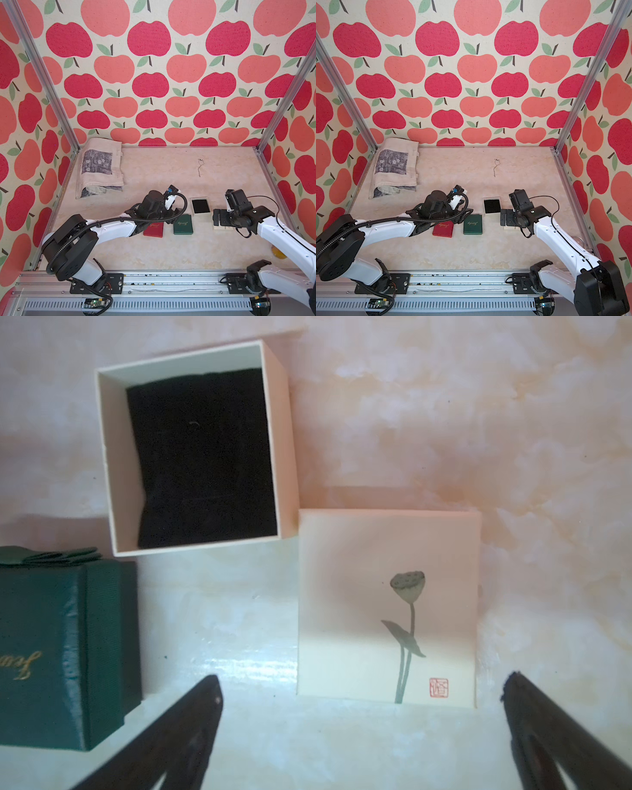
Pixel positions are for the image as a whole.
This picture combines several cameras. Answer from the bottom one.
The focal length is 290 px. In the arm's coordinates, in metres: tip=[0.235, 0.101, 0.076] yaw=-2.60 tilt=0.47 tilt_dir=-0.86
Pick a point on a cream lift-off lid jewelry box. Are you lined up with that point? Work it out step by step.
Cream lift-off lid jewelry box: pixel (113, 457)
Going straight down, the gripper lands at: (369, 642)
Error right in the picture ≈ -0.130 m
Error up in the picture ≈ 0.083 m
Picture right, in the arm's axes = (cos(yaw), sin(yaw)) = (cos(-2.60), sin(-2.60)) = (-0.857, -0.516)
Picture up, in the arm's axes = (-sin(yaw), cos(yaw)) = (0.516, -0.857)
Move = error right · picture right + error up · picture up = -0.130 · (-0.857, -0.516) + 0.083 · (0.516, -0.857) = (0.154, -0.004) m
Goal = tip + move = (0.235, 0.101) + (0.154, -0.004) = (0.389, 0.097) m
Length of the move = √(0.154² + (-0.004)²) = 0.154 m
Lined up (within 0.02 m)? 0.154 ≥ 0.02, so no
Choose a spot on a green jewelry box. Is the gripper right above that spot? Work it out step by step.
Green jewelry box: pixel (29, 653)
Going straight down, the gripper lands at: (369, 642)
Error right in the picture ≈ -0.162 m
Error up in the picture ≈ -0.007 m
Picture right, in the arm's axes = (cos(yaw), sin(yaw)) = (cos(-2.60), sin(-2.60)) = (-0.857, -0.516)
Picture up, in the arm's axes = (-sin(yaw), cos(yaw)) = (0.516, -0.857)
Move = error right · picture right + error up · picture up = -0.162 · (-0.857, -0.516) + (-0.007) · (0.516, -0.857) = (0.135, 0.090) m
Goal = tip + move = (0.235, 0.101) + (0.135, 0.090) = (0.370, 0.191) m
Length of the move = √(0.135² + 0.090²) = 0.162 m
Lined up (within 0.02 m)? 0.162 ≥ 0.02, so no
